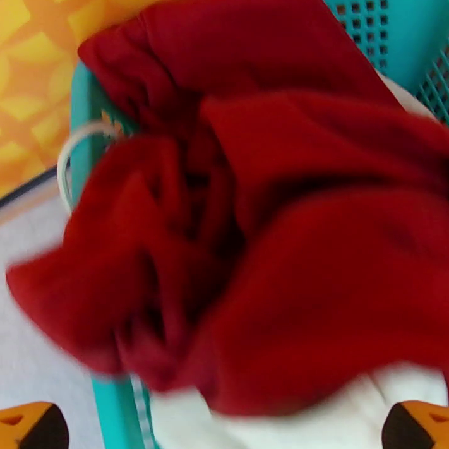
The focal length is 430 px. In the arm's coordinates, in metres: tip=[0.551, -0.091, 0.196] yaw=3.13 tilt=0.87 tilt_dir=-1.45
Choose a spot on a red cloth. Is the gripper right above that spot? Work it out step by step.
Red cloth: pixel (296, 235)
Spot straight below the gripper: (238, 402)
Offset right in the image ≈ 0.020 m
Offset up in the image ≈ 0.054 m
Image right, in the arm's axes = (cos(yaw), sin(yaw)) = (cos(3.13), sin(3.13)) = (-1.000, 0.012)
Image up, in the arm's axes = (-sin(yaw), cos(yaw)) = (-0.012, -1.000)
Move = offset right · image right + offset up · image up = 0.020 · (-1.000, 0.012) + 0.054 · (-0.012, -1.000) = (-0.021, -0.054) m
Target = tip + move = (0.551, -0.091) + (-0.021, -0.054) = (0.530, -0.145) m
Length of the move = √((-0.021)² + (-0.054)²) = 0.058 m
Lined up (within 0.02 m)? 0.058 ≥ 0.02, so no
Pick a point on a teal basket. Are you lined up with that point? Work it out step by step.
Teal basket: pixel (408, 20)
Spot straight below the gripper: (238, 402)
Offset right in the image ≈ 0.122 m
Offset up in the image ≈ 0.226 m
Image right, in the arm's axes = (cos(yaw), sin(yaw)) = (cos(3.13), sin(3.13)) = (-1.000, 0.012)
Image up, in the arm's axes = (-sin(yaw), cos(yaw)) = (-0.012, -1.000)
Move = offset right · image right + offset up · image up = 0.122 · (-1.000, 0.012) + 0.226 · (-0.012, -1.000) = (-0.125, -0.225) m
Target = tip + move = (0.551, -0.091) + (-0.125, -0.225) = (0.426, -0.316) m
Length of the move = √((-0.125)² + (-0.225)²) = 0.257 m
Lined up (within 0.02 m)? 0.257 ≥ 0.02, so no
